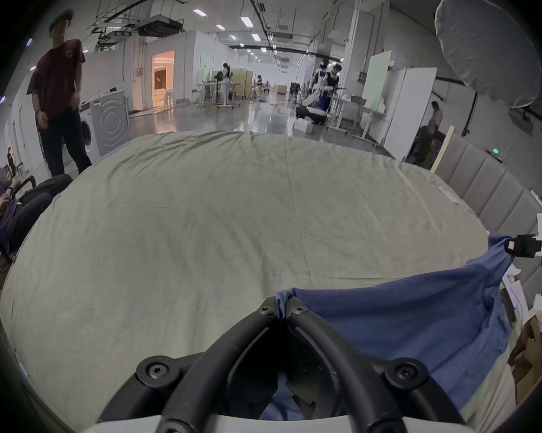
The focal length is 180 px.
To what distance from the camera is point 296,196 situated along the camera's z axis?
43.1 cm

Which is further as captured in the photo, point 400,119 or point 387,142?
point 387,142

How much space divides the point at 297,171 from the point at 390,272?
39.3 cm

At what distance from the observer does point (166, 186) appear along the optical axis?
0.420 m

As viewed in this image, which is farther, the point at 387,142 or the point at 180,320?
the point at 387,142

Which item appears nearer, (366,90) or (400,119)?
(400,119)

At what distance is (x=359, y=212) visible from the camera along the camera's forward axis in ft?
1.356

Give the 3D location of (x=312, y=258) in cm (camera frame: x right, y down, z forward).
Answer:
(7.0, 7.3, 29.4)

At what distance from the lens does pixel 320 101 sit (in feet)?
11.239

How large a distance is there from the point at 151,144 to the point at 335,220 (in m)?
0.836

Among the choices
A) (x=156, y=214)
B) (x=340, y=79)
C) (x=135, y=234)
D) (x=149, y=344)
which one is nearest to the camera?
(x=149, y=344)

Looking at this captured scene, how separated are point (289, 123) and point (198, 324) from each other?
12.680 feet

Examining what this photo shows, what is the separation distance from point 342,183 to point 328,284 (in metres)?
0.361

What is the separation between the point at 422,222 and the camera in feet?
1.372

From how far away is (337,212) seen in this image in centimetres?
40.3

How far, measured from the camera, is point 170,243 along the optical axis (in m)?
0.286

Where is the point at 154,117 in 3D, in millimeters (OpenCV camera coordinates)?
(-3229, -2712, 3725)

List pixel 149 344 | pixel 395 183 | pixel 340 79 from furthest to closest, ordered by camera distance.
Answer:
pixel 340 79
pixel 395 183
pixel 149 344

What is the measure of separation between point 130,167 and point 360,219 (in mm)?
756

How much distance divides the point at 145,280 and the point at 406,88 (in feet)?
12.717

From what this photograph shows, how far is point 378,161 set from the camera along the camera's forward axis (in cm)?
76.4

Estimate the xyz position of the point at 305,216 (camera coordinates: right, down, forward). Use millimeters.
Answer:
(75, 0, 379)

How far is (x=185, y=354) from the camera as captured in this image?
15.9 centimetres
